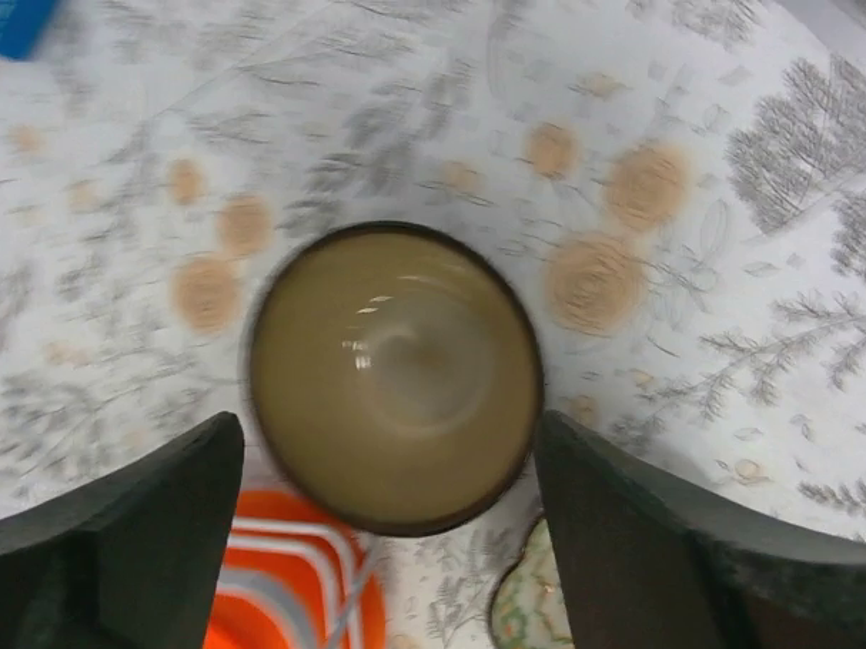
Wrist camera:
Ignoring sideways offset, the brown bowl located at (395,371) is ahead of the fingertips along the tool axis by 83 millimetres.
